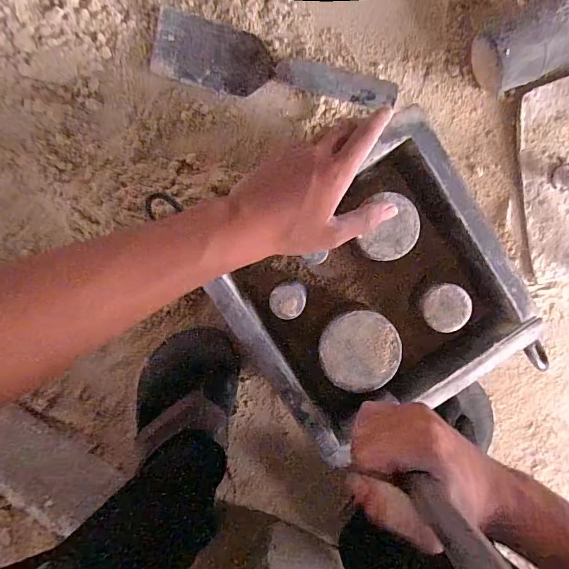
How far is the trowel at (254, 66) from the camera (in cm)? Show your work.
Opposite edges: (155, 31), (395, 104)
True span ≈ 26.9 cm
Apparent span = √((395 - 155)² + (104 - 31)²) = 251 px
Focal length ≈ 400 px
Distance = focal length · true span / apparent span = 400 · 26.9 / 251 = 42.9 cm
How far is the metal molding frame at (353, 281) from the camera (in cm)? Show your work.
Opposite edges: (395, 115), (538, 355)
True span ≈ 27.2 cm
Apparent span = √((538 - 395)² + (355 - 115)²) = 279 px
Distance = focal length · true span / apparent span = 400 · 27.2 / 279 = 39.0 cm
